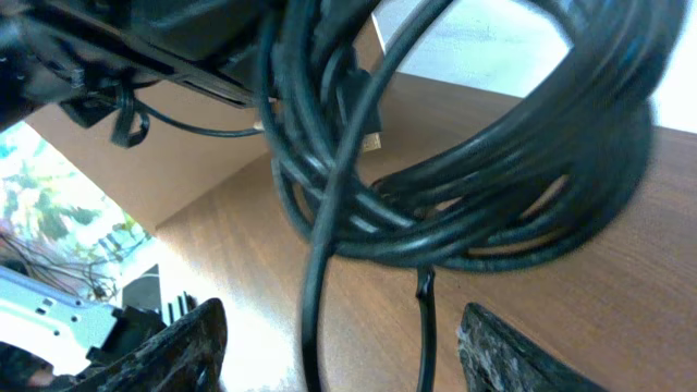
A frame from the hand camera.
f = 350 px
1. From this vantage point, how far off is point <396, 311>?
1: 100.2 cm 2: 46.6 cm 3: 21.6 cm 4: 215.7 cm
2
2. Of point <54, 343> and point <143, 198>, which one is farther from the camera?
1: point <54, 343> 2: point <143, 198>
2
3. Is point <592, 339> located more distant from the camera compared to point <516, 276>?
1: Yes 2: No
2
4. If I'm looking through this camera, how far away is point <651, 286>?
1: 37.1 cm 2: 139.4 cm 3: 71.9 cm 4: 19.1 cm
1
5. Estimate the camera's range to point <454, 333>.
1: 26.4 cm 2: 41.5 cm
2
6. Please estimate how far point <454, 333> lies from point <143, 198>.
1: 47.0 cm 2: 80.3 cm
2
